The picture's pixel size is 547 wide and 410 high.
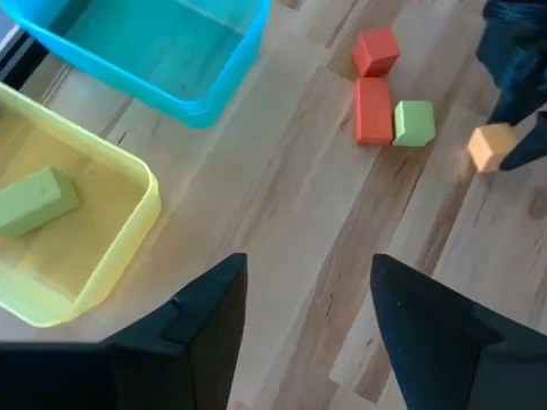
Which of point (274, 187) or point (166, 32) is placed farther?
point (166, 32)

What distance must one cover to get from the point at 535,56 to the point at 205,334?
0.291m

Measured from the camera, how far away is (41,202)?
0.942 feet

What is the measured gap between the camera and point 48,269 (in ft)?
0.995

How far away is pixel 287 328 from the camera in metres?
0.294

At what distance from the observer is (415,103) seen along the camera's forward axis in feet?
1.038

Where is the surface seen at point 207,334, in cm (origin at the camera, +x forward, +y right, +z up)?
(6.4, -1.1, -2.3)

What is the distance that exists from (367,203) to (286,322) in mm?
122

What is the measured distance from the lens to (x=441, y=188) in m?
0.328

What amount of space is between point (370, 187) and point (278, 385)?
0.180 m

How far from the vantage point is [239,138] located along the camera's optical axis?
33.6 centimetres

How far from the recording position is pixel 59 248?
12.11 inches

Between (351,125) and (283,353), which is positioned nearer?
(283,353)

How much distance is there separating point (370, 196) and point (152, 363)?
297 mm

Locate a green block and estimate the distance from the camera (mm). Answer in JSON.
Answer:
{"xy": [26, 204], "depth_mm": 286}

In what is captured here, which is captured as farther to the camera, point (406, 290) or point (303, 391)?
point (303, 391)

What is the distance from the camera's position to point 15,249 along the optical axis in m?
0.306

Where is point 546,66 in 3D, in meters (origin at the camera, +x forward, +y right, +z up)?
(0.253, 0.192, 0.097)
